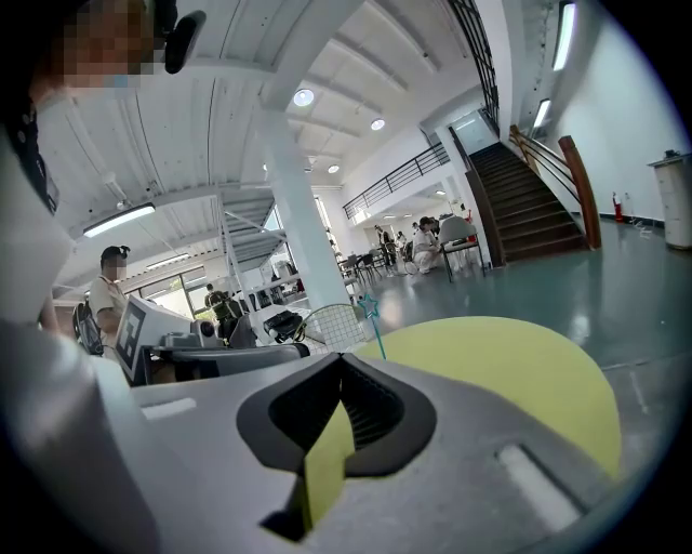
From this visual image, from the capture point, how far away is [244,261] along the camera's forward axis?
185.2cm

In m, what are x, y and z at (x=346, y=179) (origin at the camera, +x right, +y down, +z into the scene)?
(0.067, -4.570, 7.369)

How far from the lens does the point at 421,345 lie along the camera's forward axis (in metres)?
0.393

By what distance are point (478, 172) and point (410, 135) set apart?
3.295 m

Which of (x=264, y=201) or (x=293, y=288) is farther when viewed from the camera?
(x=293, y=288)

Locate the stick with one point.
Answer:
[376,330]

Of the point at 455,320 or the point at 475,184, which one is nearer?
the point at 455,320

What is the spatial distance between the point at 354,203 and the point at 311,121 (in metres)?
3.815

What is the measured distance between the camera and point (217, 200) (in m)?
0.959

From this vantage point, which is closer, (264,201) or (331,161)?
(264,201)

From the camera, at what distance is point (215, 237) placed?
3.306 m

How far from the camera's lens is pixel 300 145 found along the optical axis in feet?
17.435

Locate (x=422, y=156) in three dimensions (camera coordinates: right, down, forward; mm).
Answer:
(2825, -4253, 4923)

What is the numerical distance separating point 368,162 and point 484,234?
6469 millimetres

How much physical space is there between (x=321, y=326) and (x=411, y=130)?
7.267m

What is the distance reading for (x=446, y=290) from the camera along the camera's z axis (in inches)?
68.06

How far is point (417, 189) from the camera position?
5.257 m

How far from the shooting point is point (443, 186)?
181.29 inches
